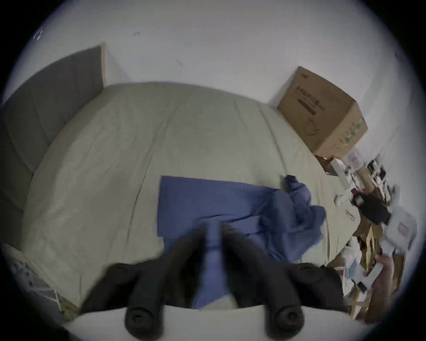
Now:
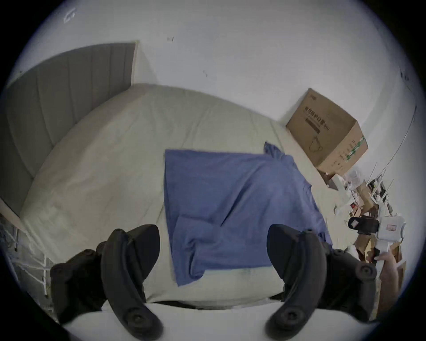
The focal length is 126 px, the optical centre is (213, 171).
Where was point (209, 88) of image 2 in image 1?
[186, 77]
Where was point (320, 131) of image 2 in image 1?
[315, 113]
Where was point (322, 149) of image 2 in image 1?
[318, 133]
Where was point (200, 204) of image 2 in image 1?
[168, 228]
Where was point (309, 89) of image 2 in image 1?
[299, 67]
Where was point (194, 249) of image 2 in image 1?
hidden
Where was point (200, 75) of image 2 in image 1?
[175, 64]
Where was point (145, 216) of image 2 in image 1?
[113, 245]
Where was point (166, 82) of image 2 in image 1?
[139, 78]
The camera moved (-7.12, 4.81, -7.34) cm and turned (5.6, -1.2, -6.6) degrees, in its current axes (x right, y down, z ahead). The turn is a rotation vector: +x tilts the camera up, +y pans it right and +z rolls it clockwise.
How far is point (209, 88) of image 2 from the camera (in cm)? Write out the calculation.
Same point in image 1: (186, 77)
Lens distortion: too large to triangulate
Estimated depth ≈ 87.8 cm
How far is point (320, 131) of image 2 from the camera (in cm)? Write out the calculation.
Same point in image 1: (315, 113)
Lens distortion: too large to triangulate
Estimated depth ≈ 72.9 cm
